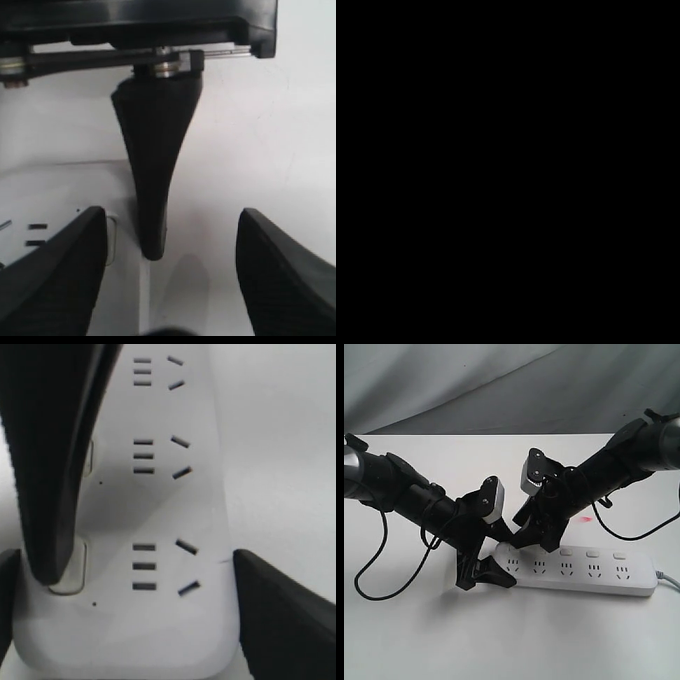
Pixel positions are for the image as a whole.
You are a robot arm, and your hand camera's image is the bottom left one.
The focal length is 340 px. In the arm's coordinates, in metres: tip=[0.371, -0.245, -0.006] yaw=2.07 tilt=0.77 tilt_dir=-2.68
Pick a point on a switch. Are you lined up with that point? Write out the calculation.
Switch: pixel (77, 569)
Going straight down, the gripper lands at: (130, 588)
Error right in the image: about -0.017 m
Error up in the image: about 0.004 m
Image right, in the arm's axes = (cos(yaw), sin(yaw)) = (cos(2.07), sin(2.07)) = (-0.479, 0.878)
Image up, in the arm's axes = (-sin(yaw), cos(yaw)) = (-0.878, -0.479)
Move = error right * image right + error up * image up = -0.017 * (-0.479, 0.878) + 0.004 * (-0.878, -0.479) = (0.005, -0.017) m
Goal = tip + move = (0.371, -0.245) + (0.005, -0.017) = (0.376, -0.262) m
Length of the move = sqrt(0.005^2 + (-0.017)^2) = 0.018 m
Lined up (within 0.02 m)? 0.018 < 0.02, so yes
